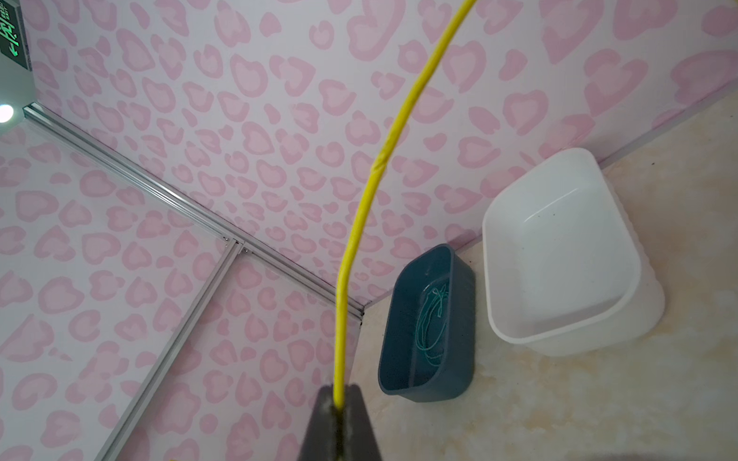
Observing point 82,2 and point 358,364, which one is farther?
point 358,364

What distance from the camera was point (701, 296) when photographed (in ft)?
1.050

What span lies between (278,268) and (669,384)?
2.464 ft

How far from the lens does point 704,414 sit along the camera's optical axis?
28.1 centimetres

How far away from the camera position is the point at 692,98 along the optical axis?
0.435 meters

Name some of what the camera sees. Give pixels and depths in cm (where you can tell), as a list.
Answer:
- cable (376, 174)
- empty white bin (562, 253): 45.8 cm

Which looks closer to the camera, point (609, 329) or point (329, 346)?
point (609, 329)

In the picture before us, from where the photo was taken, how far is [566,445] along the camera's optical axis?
13.52 inches

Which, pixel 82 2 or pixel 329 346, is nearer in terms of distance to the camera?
pixel 82 2

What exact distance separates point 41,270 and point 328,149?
24.64 inches

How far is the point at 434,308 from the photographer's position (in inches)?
24.53

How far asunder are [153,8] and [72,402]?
2.192ft

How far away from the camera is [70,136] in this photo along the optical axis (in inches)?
26.80

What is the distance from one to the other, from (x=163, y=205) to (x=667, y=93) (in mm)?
967

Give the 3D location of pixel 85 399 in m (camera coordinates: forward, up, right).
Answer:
(0.539, -0.293, -0.526)

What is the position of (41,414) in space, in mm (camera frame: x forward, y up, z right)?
(499, -300, -571)

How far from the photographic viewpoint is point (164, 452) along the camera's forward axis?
1.887 feet

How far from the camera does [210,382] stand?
668 millimetres
